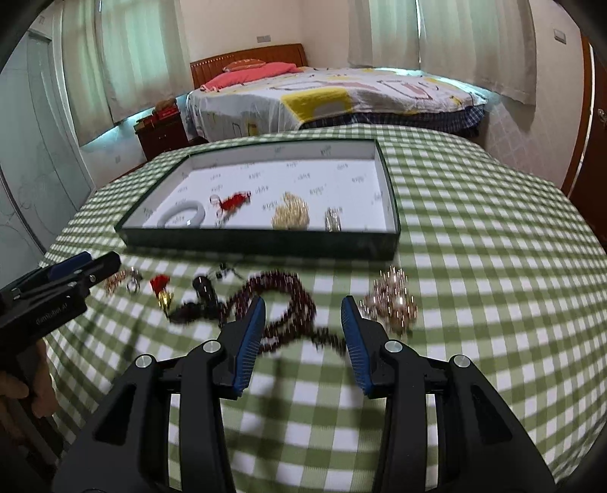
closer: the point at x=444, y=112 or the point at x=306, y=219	The point at x=306, y=219.
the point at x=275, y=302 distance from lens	0.177 metres.
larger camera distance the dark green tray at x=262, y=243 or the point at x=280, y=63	The point at x=280, y=63.
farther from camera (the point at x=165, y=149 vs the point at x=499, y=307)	The point at x=165, y=149.
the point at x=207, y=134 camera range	1.456 metres.
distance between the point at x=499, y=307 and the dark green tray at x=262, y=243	0.216 metres.
